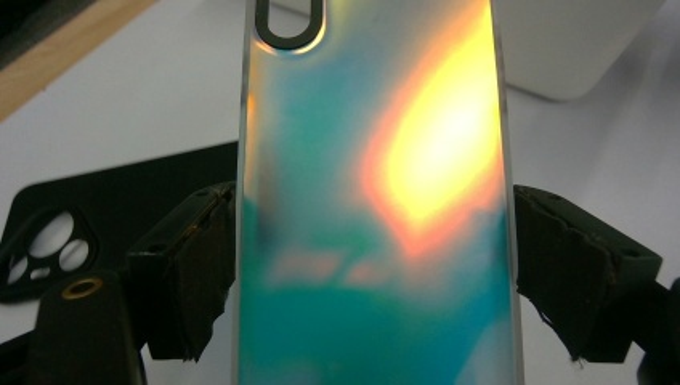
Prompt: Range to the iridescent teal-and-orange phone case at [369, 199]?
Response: 82 mm.

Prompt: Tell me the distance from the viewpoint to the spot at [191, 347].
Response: 72 mm.

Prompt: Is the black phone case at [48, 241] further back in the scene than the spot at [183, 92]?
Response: No.

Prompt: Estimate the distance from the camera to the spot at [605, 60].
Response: 188 mm.

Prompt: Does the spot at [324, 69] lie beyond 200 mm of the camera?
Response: No.

